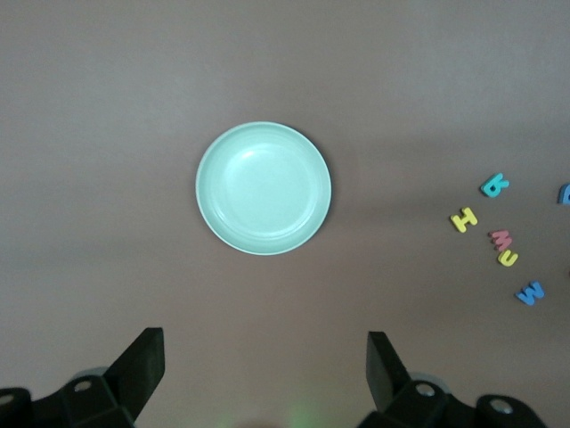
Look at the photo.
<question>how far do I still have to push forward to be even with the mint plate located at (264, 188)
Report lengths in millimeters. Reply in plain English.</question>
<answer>375mm along the approach axis.</answer>
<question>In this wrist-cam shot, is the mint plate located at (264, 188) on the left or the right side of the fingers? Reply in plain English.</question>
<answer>For the mint plate located at (264, 188), it's left.</answer>
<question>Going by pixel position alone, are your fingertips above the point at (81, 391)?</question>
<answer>Yes.</answer>
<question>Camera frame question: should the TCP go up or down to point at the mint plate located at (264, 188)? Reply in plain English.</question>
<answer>Up, toward the mint plate located at (264, 188).</answer>
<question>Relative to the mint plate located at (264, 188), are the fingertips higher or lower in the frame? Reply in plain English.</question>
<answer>The fingertips are lower in the frame.</answer>
